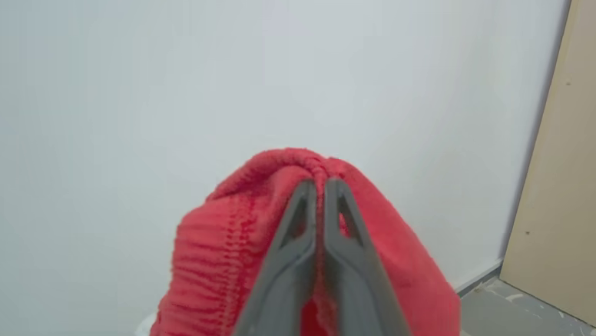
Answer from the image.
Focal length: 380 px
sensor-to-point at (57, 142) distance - 420 mm
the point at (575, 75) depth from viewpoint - 991 mm
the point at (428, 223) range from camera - 914 mm
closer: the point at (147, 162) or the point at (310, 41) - the point at (147, 162)
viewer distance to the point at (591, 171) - 983 mm
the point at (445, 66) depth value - 796 mm
